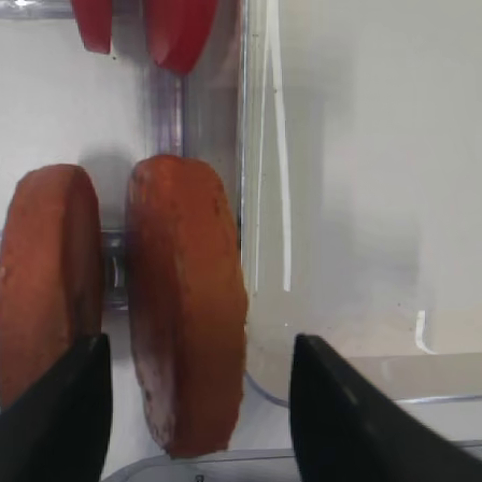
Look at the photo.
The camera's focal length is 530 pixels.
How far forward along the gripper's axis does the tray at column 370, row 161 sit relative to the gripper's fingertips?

around 11.3 centimeters

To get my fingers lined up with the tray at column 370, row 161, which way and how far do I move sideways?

right by 7.2 centimeters

